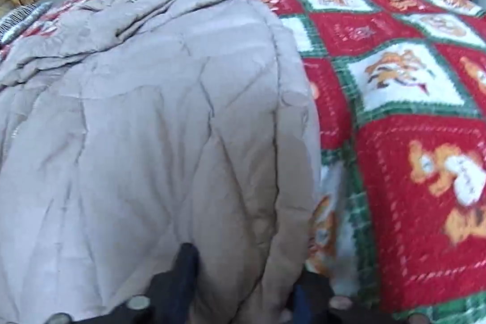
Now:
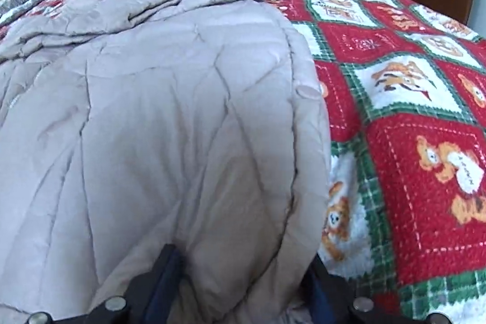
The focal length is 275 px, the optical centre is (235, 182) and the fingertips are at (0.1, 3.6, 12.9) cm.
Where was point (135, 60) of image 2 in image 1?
[124, 79]
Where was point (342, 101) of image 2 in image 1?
[333, 103]
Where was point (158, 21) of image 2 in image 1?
[146, 33]
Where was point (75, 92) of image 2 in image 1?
[71, 117]
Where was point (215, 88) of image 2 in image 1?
[200, 104]
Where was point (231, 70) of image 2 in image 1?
[215, 83]
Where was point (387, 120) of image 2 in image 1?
[377, 124]
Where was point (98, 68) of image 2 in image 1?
[91, 90]
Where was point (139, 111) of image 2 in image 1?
[129, 134]
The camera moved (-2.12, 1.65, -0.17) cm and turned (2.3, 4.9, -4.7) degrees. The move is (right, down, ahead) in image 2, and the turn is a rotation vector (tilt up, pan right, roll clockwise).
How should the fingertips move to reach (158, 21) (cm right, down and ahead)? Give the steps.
In image 1: (146, 33)
Lens distortion: large, but it mostly cancels out here
Without the rotation = (146, 33) rotated by (-2.3, -4.9, 4.7) degrees = (134, 35)
Shift in x = 134 − 158 = -24 px
Pixels from centre = 134 − 235 = -101 px
Depth = (focal length × move right − pixels from centre × move ahead) ÷ shift = (275 × (-2.12) − (-101) × (-0.17)) ÷ (-24) = (-583 − 17.17) ÷ (-24) = -600.17 ÷ (-24) = 25.0 cm
Right of the camera ≈ -8.2 cm
Down from the camera ≈ -17.3 cm
From the fingertips = (right, down, depth) − fingertips = (-8.2, -17.3, 25.0) − (0.1, 3.6, 12.9) = (-8.3, -20.9, 12.1) cm
Between the fingers? no
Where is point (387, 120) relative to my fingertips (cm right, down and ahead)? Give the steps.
In image 1: (377, 124)
Lens distortion: too large to triangulate
Depth by eye ≈ 13.8 cm
Right of the camera ≈ 8.8 cm
Down from the camera ≈ -3.6 cm
From the fingertips = (right, down, depth) − fingertips = (8.8, -3.6, 13.8) − (0.1, 3.6, 12.9) = (8.7, -7.2, 0.9) cm
Between the fingers? no
